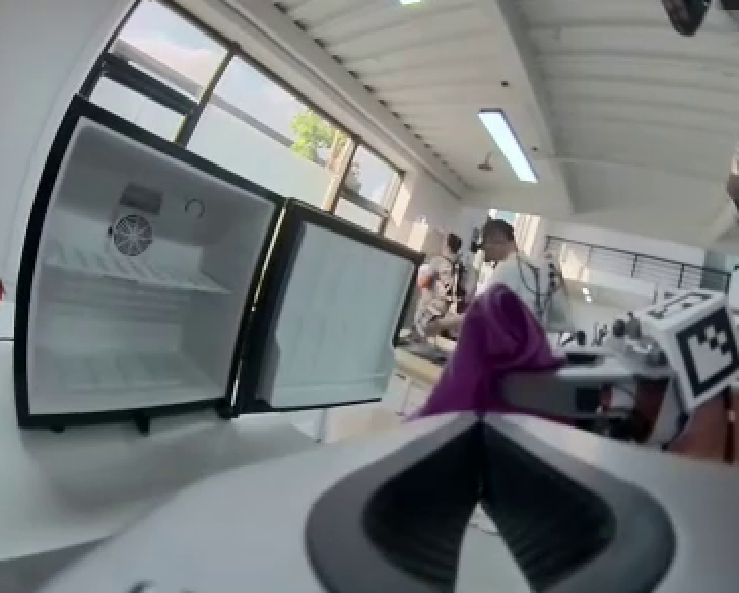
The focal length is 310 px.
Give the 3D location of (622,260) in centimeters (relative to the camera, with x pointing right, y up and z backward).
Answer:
(300.6, 39.1, -284.5)

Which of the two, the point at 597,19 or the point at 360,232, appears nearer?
the point at 360,232

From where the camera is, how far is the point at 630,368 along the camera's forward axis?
0.15 meters

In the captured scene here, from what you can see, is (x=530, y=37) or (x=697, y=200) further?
(x=697, y=200)

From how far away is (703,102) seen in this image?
0.93 meters

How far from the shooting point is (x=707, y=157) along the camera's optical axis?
1.29 m

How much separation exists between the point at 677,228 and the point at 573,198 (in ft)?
4.30

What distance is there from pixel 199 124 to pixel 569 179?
12.000 ft

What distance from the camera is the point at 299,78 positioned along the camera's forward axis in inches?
98.05

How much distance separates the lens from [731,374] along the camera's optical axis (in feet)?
0.37

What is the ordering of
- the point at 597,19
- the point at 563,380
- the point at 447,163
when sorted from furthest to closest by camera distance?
the point at 447,163 > the point at 597,19 > the point at 563,380

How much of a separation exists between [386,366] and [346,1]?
2.36 meters

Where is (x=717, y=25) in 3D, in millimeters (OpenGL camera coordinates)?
(1529, 1324, -485)

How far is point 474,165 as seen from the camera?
3.56 m

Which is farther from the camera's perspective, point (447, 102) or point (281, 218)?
point (447, 102)

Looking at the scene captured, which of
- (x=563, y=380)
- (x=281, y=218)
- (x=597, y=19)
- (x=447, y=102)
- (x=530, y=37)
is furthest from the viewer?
(x=447, y=102)

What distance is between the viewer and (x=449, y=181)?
3929 mm

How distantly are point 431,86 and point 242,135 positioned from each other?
1739 mm

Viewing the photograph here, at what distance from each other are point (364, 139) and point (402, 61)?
1315 millimetres

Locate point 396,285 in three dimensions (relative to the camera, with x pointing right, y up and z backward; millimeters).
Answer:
(67, 28, -774)

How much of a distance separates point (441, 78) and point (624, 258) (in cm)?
297.8

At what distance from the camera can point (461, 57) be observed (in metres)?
1.79

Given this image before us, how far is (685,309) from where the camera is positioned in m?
0.14
